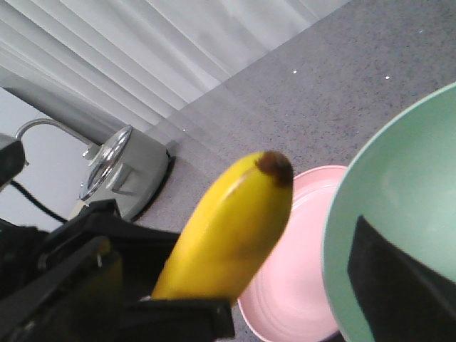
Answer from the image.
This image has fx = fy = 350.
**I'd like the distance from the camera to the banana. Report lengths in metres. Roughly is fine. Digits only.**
0.12

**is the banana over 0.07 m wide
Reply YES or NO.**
NO

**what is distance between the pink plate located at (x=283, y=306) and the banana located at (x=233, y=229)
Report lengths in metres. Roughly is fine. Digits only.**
0.29

